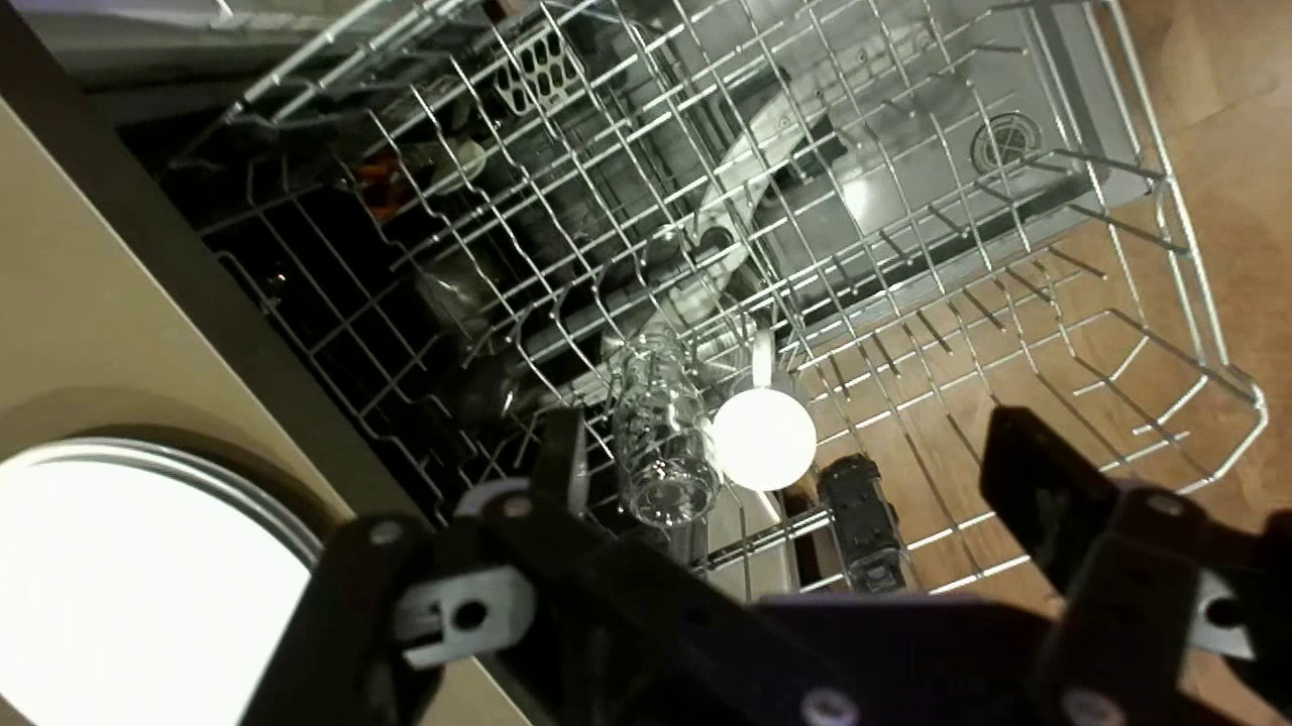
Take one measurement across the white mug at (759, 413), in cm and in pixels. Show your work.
True size ≈ 7.0 cm
Opposite edges: (711, 437), (793, 398)
Apparent size = √((793 − 711)² + (437 − 398)²) = 91 px
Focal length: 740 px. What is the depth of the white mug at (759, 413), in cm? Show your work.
Depth = focal length × true size / apparent size = 740 × 7.0 / 91 = 56.9 cm
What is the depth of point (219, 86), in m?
0.52
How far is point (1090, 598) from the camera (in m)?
0.09
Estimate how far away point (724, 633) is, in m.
0.08
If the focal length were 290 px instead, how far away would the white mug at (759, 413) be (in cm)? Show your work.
Depth = focal length × true size / apparent size = 290 × 7.0 / 91 = 22.3 cm
